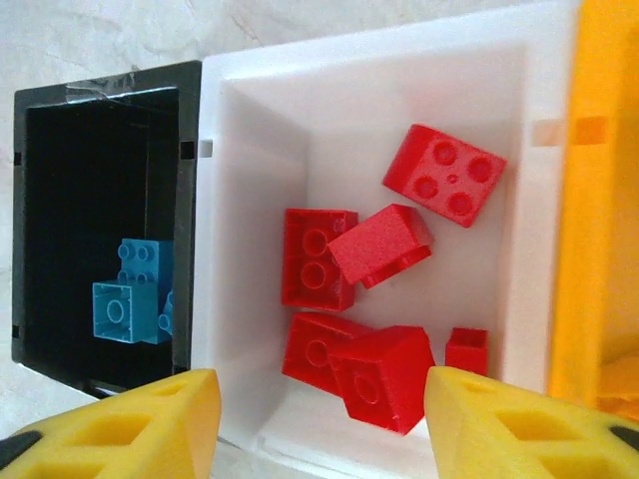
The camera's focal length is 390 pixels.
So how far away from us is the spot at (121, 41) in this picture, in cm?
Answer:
Roughly 27.8 centimeters
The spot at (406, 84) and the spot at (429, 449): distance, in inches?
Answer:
Roughly 5.9 inches
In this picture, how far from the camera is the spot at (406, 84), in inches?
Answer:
Roughly 5.6 inches
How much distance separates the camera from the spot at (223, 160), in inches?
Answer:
Roughly 5.8 inches
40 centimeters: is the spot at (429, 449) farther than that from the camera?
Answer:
No
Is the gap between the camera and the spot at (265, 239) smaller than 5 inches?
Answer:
No
